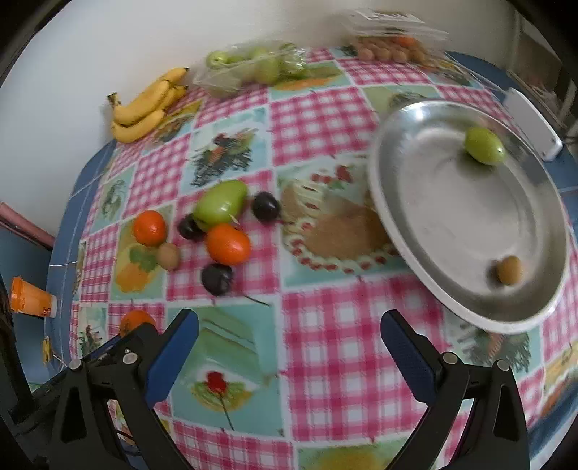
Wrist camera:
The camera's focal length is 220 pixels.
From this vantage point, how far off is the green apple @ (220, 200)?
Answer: 7.0 inches
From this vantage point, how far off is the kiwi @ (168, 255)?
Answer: 7.6 inches
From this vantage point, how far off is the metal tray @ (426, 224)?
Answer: 6.2 inches
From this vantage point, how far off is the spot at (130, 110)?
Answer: 12.0 inches
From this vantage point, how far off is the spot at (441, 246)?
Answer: 5.8 inches
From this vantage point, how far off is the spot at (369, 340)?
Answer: 5.6 inches
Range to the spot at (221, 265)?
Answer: 6.9 inches
